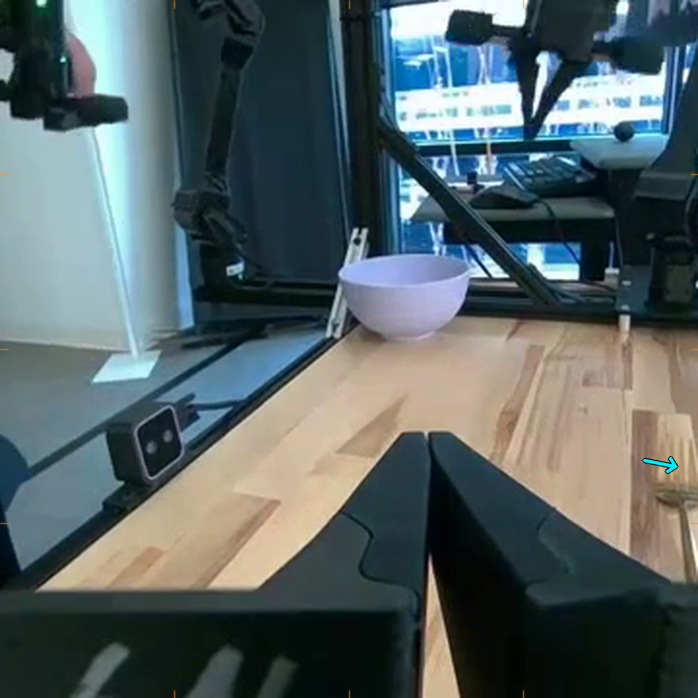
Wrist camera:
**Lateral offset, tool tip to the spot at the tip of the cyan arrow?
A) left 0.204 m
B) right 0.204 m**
B) right 0.204 m

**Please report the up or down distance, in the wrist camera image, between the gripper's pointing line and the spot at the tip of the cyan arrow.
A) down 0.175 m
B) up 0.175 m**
A) down 0.175 m

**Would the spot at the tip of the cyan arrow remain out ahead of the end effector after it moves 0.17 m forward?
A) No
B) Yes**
B) Yes

